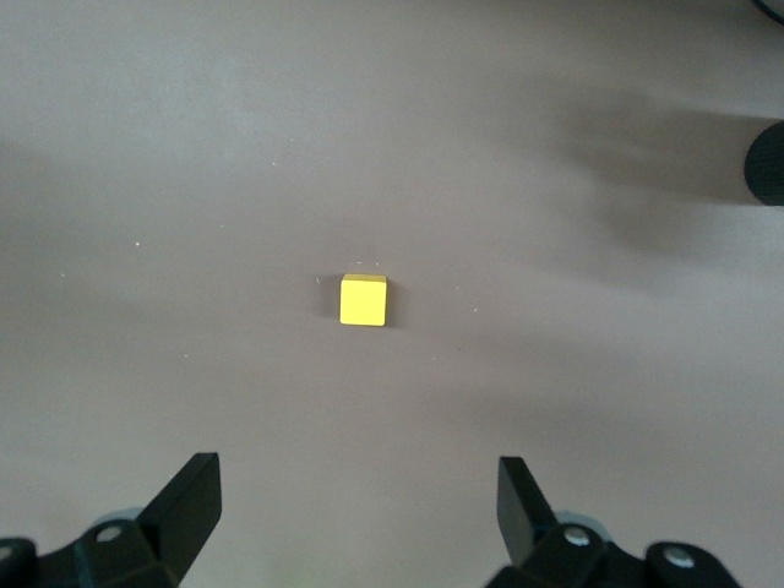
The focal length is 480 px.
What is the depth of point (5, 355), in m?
0.590
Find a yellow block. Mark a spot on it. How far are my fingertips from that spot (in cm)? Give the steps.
Where the fingertips would meet: at (363, 468), depth ≈ 16.4 cm
Yellow block: at (363, 293), depth ≈ 51.9 cm
Ahead = object depth - fingertip depth = 51.9 - 16.4 = 35.5 cm
Right of the fingertips ≈ -2.4 cm
Down from the fingertips ≈ -6.3 cm
Distance = √(ahead² + right² + down²) = √(35.5² + (-2.4)² + (-6.3)²) = 36.1 cm
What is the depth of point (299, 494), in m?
0.626
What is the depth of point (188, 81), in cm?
52.4
